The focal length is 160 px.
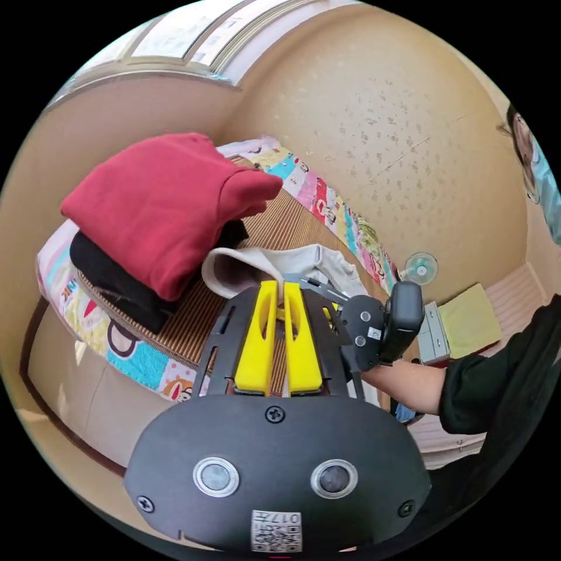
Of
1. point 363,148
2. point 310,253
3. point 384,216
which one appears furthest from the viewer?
point 384,216

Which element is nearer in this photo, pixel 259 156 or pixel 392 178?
pixel 259 156

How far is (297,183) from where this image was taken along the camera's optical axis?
94.2 cm

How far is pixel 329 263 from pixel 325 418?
68.4 centimetres

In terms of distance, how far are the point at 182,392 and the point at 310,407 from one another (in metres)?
0.32

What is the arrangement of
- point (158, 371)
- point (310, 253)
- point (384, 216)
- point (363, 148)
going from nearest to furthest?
point (158, 371)
point (310, 253)
point (363, 148)
point (384, 216)

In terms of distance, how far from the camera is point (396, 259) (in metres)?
1.74

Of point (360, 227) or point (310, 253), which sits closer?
point (310, 253)

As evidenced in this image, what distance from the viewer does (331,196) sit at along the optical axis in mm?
1251

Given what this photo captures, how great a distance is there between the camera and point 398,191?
1179mm

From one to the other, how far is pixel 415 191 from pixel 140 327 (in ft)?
6.64

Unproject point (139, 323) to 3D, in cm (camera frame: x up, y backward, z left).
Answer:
(-6.5, -22.0, 25.4)

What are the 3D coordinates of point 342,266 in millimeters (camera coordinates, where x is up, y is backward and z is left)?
(92, -738, -281)

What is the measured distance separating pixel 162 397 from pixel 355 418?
0.35 m

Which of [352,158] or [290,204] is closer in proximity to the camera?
[290,204]

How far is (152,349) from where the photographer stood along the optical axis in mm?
233

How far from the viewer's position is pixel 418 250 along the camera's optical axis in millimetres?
1548

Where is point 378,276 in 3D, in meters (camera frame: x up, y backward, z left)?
(0.077, -1.179, -0.766)

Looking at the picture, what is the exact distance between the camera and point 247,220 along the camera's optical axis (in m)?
0.52

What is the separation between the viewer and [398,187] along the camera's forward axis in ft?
3.78

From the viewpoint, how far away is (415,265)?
143.1cm

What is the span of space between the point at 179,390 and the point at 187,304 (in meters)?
0.17

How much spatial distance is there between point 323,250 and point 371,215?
3.919 feet
